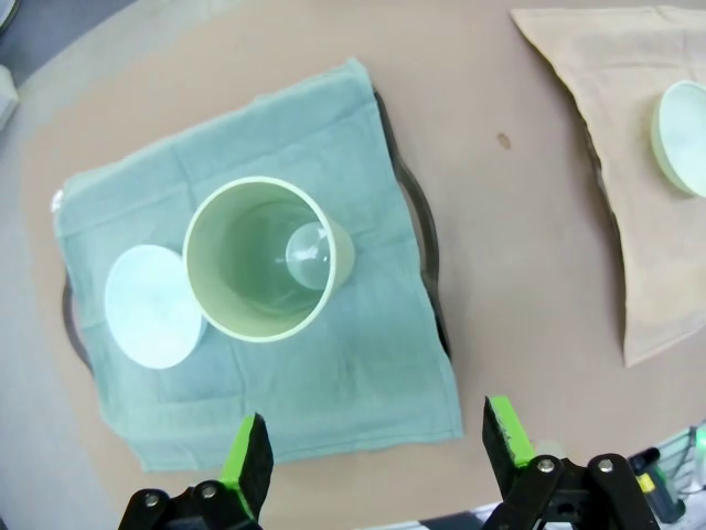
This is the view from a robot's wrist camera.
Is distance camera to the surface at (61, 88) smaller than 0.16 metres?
nope

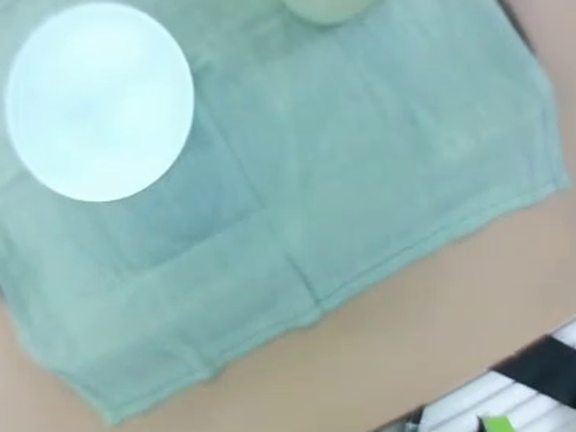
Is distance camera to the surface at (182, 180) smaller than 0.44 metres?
yep

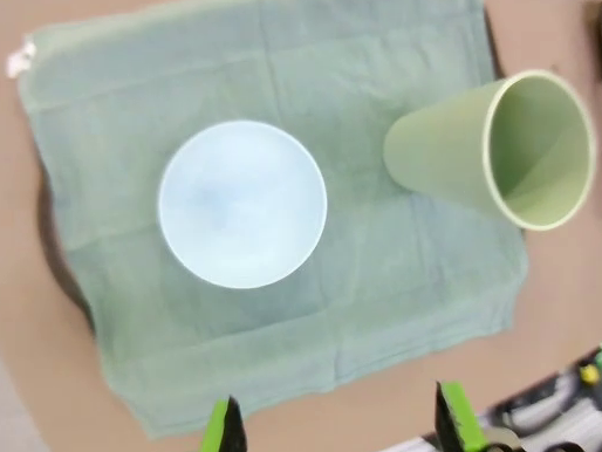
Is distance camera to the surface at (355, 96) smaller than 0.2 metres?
nope

